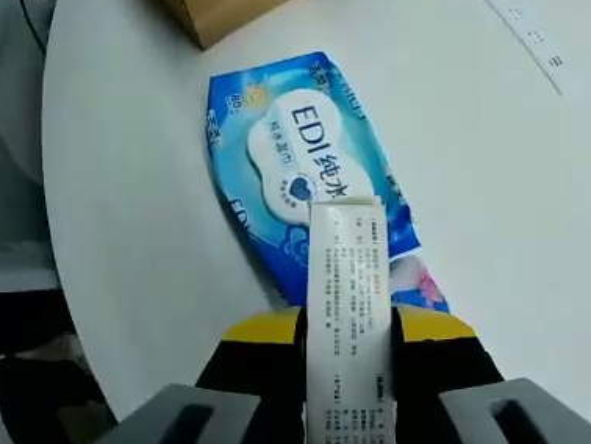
Q: Which one is more distant from the lens: the spot at (x=585, y=61) or the spot at (x=346, y=441)?
A: The spot at (x=585, y=61) is deeper.
Q: is the spot at (x=576, y=17) closer than 60 centimetres to the camera
A: yes
Q: How much distance separates the camera from the spot at (x=577, y=102)?
A: It's roughly 26.3 centimetres from the lens.
Q: Estimate the distance between the camera and the spot at (x=452, y=335).
A: 8.6 centimetres from the camera.
Q: What's the z-distance of the spot at (x=397, y=127) from the camera?
A: I'd estimate 26.9 centimetres.
Q: Let me know the depth of the spot at (x=483, y=294).
A: About 24.0 centimetres.
Q: distance from the spot at (x=577, y=102) to the spot at (x=483, y=294)?
A: Straight line: 26.5 centimetres.
